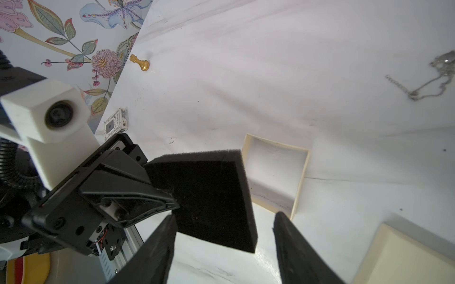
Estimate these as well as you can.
To get my fingers lined up with the box seen at (275,162), which way and how far do I move sideways? Answer in a sentence. -> Seen from the wrist camera, the box seen at (275,162) is offset from the fingertips by 0.078m to the right.
How far in the gripper's pointing direction does the box seen at (275,162) lie beyond the fingertips? Answer in a sentence. -> Depth-wise, along the approach, the box seen at (275,162) lies in front of the fingers by 0.136m.
